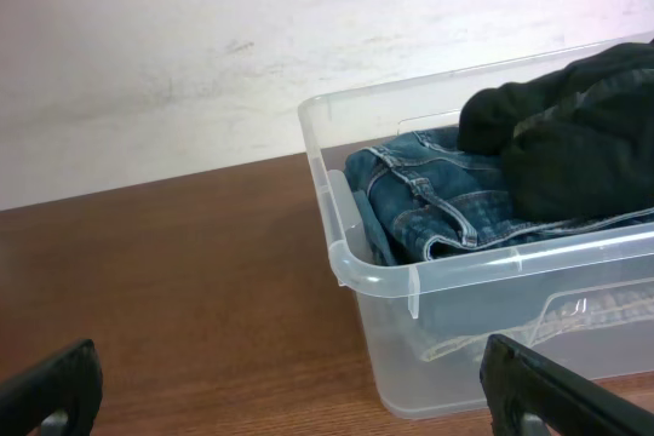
fingertip distance (the container located at (x=577, y=294)):
17.0 cm.
required lateral move for the blue garment located at (x=429, y=188):
Right.
the blue garment located at (x=429, y=188) depth:
26.5 cm.
